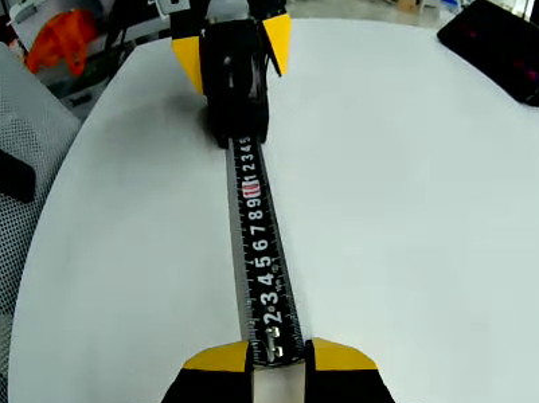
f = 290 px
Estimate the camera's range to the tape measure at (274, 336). 11.6 centimeters.
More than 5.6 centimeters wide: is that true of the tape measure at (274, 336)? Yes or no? No.
